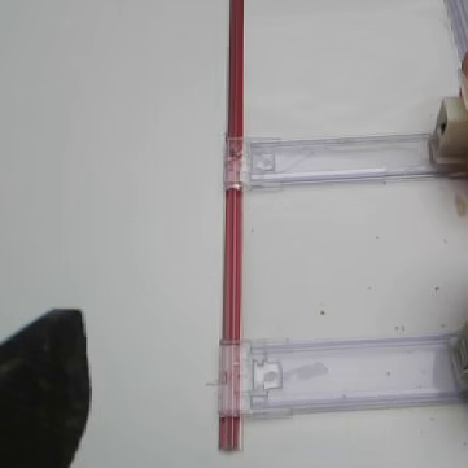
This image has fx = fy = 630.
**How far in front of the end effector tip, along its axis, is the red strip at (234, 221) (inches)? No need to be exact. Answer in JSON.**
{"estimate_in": 10}

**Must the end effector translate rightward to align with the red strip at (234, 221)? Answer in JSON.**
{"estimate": false}

